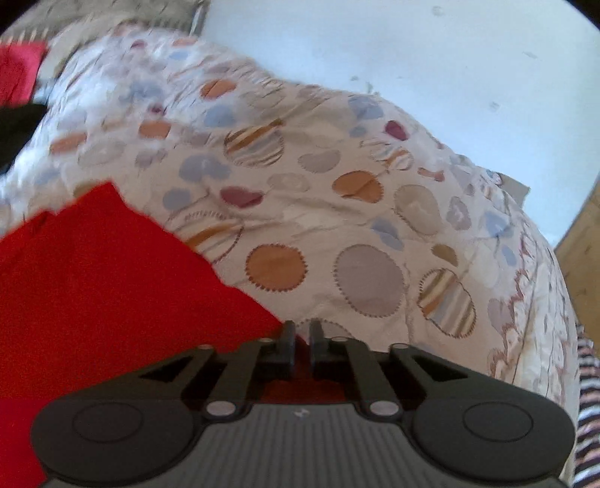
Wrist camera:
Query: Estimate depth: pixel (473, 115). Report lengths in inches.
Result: 34.9 inches.
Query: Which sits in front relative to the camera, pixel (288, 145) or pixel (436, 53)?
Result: Pixel (288, 145).
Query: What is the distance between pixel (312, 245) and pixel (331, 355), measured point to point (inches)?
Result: 6.2 inches.
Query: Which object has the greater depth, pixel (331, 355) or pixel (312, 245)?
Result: Pixel (312, 245).
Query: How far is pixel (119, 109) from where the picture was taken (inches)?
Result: 13.3 inches.
